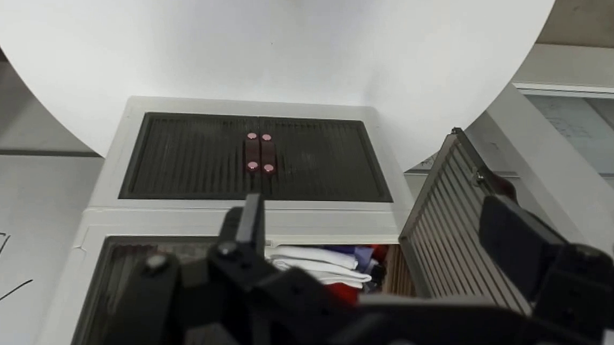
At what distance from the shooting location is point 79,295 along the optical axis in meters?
0.430

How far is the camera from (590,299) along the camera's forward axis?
0.092m

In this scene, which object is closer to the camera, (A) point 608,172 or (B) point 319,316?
(B) point 319,316

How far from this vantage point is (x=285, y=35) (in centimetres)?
67.7

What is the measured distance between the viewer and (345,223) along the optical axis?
546 mm

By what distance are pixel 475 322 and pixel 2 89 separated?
4.841 ft

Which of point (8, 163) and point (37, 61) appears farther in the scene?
point (8, 163)

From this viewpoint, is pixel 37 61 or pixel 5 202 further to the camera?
pixel 5 202

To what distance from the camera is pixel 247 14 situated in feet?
2.132

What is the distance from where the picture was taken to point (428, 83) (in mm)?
758

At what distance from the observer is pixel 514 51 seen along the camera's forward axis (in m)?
0.729

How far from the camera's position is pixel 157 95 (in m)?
0.721

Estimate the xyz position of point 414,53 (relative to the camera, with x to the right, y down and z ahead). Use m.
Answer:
(0.196, -0.217, 0.718)

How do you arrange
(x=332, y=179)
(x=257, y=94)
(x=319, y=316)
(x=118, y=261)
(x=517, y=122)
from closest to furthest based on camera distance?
1. (x=319, y=316)
2. (x=118, y=261)
3. (x=332, y=179)
4. (x=257, y=94)
5. (x=517, y=122)

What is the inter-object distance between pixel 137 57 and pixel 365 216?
0.474m

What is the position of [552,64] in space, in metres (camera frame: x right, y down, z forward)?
(0.990, -0.437, 1.610)

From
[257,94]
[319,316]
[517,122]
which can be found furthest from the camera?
[517,122]

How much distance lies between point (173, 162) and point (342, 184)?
26.2 centimetres

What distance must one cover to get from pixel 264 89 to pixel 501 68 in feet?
1.464

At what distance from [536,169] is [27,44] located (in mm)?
1224

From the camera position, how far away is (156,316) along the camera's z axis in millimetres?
89

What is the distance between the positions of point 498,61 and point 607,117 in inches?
44.25

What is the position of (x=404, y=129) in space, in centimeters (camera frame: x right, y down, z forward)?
(20.4, -8.9, 82.7)
